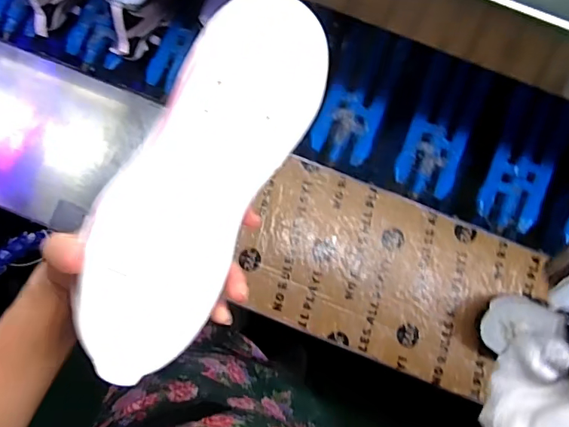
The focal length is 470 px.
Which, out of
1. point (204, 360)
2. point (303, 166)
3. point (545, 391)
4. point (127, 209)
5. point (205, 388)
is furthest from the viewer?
point (303, 166)

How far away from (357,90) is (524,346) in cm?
45.5

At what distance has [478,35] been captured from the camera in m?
0.707

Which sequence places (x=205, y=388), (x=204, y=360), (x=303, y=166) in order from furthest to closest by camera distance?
(x=303, y=166)
(x=204, y=360)
(x=205, y=388)

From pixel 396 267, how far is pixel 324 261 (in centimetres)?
10.4

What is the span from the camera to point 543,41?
0.683m

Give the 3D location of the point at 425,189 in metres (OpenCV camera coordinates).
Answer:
(0.214, -0.036, 0.735)

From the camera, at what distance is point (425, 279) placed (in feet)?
2.232

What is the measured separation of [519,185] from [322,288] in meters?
0.343

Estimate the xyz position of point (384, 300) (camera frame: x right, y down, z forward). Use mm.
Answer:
(142, 124, 674)

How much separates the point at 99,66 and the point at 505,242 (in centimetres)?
65.6

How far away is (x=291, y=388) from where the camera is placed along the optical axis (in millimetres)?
694

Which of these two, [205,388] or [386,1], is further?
[386,1]

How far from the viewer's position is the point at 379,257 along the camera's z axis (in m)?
0.682

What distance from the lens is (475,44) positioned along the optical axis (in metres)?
0.712

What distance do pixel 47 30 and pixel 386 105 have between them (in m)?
0.523

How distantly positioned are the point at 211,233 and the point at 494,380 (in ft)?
0.960

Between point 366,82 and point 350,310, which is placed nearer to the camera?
point 350,310

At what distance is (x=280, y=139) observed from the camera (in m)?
0.292

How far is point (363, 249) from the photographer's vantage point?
0.683 m

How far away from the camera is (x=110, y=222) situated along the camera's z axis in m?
0.278

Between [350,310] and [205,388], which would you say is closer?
[205,388]

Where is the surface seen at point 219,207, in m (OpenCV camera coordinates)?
(-0.042, -0.004, 0.300)
